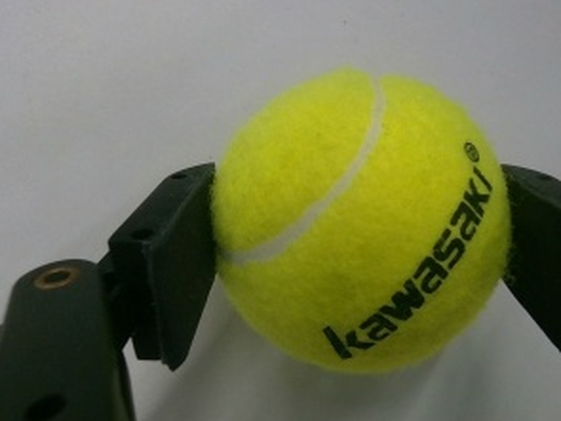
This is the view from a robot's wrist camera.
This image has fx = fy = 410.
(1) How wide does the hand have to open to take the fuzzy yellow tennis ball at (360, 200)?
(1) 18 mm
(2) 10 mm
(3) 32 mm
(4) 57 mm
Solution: 4
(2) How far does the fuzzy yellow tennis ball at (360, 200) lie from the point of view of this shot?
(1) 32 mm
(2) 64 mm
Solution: 2
